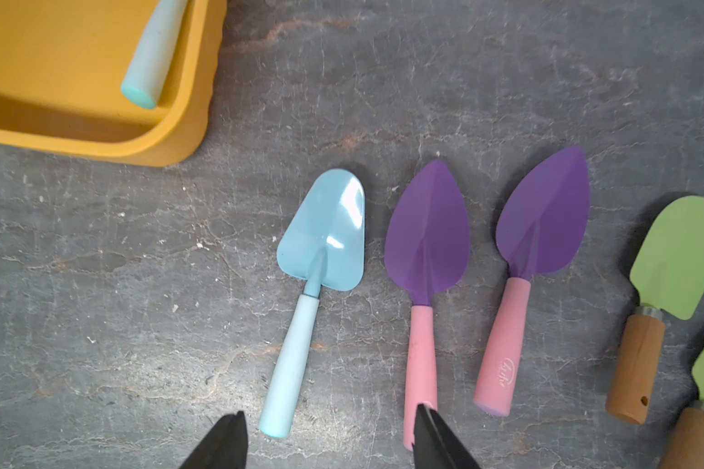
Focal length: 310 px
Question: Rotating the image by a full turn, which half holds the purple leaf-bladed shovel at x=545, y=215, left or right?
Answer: right

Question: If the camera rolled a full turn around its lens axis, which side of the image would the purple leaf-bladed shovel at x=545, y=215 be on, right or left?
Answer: right

